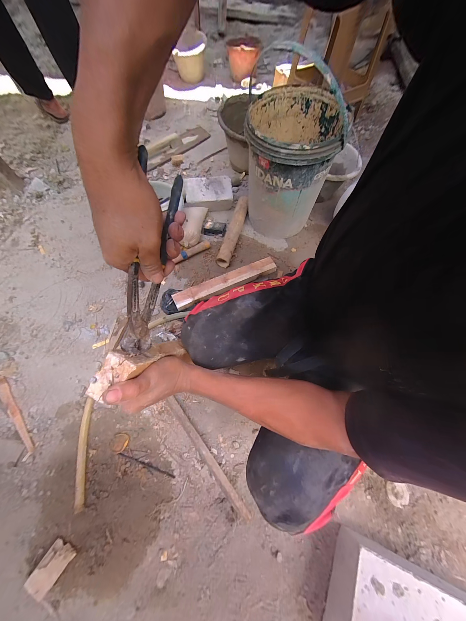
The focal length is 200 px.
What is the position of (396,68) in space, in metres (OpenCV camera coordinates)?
(0.894, -1.322, 1.084)

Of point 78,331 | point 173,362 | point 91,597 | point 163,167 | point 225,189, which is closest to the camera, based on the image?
point 173,362

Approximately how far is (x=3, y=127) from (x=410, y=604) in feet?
8.38

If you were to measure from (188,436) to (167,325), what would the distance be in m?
0.36

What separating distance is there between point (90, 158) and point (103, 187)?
0.02 metres

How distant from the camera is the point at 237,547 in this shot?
1.619 ft

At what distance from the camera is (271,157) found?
546 millimetres

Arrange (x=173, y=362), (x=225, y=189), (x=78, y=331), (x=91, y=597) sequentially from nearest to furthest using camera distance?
(x=173, y=362)
(x=91, y=597)
(x=78, y=331)
(x=225, y=189)

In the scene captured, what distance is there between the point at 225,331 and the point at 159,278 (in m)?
0.15

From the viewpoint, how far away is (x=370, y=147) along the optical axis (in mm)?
1014

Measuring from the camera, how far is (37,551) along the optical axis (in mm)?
486

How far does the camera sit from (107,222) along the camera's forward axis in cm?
17.3

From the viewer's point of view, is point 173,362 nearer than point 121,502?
Yes

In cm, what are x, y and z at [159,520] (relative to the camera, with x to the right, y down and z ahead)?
(-18.6, 53.4, 50.3)

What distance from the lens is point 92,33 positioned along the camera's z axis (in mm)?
121

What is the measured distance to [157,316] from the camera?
72.1 cm

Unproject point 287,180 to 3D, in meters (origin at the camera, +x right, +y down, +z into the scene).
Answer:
(0.167, -0.395, 0.605)

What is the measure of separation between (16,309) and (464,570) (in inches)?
59.89

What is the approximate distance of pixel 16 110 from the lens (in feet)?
4.17

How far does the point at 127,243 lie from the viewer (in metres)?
0.18

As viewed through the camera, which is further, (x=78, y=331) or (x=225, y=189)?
(x=225, y=189)

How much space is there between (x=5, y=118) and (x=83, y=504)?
211.1 cm

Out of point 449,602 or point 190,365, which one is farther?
point 449,602
